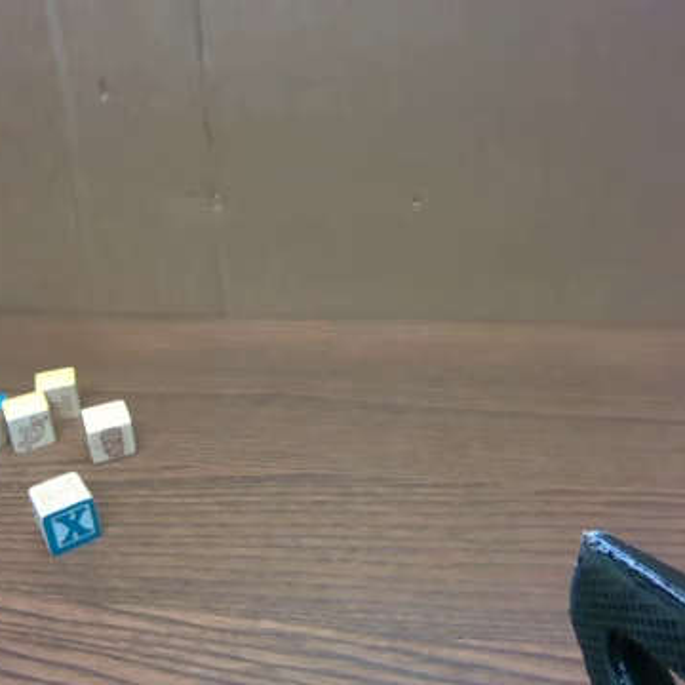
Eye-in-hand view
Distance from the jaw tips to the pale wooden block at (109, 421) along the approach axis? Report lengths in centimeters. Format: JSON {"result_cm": 29.5}
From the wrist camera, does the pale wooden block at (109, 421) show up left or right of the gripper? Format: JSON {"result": "left"}
